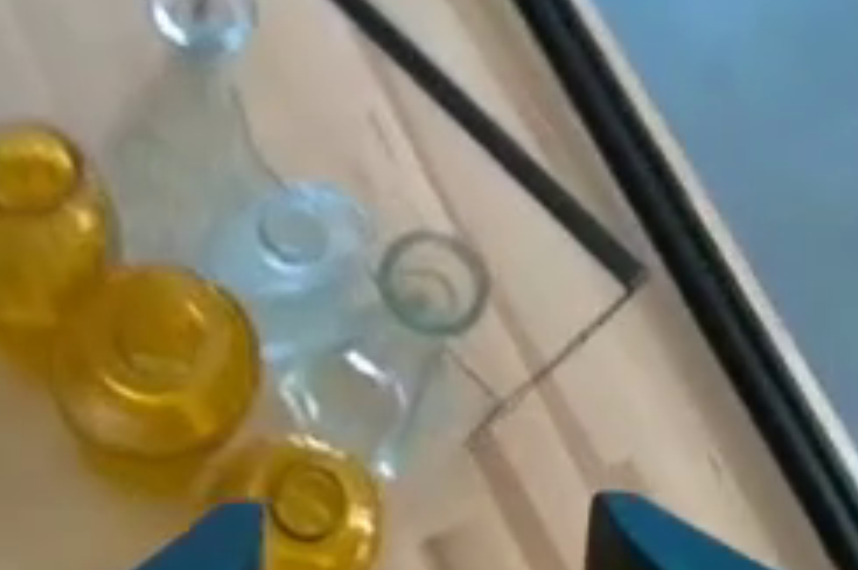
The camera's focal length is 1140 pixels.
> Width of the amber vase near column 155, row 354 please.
Maybe 6.5 centimetres.
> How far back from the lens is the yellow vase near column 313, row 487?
The depth is 36.4 centimetres.
